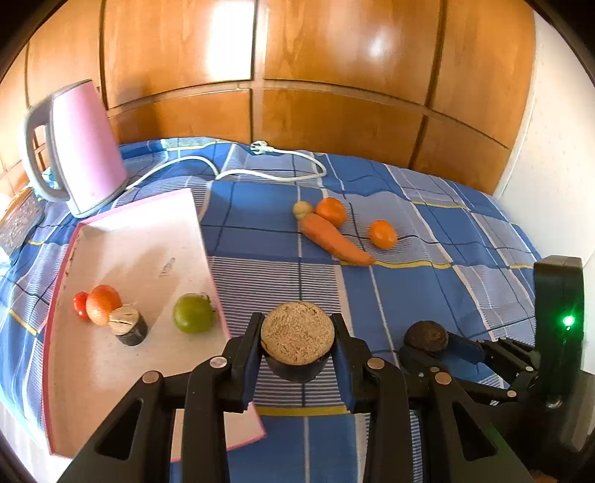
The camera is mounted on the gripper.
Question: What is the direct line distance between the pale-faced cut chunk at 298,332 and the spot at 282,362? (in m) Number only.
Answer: 0.016

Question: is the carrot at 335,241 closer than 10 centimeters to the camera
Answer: no

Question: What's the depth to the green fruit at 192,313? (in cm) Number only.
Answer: 15.6

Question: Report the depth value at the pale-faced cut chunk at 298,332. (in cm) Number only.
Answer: 10.0

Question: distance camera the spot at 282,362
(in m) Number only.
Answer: 0.091

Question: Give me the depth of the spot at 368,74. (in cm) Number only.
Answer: 33.8

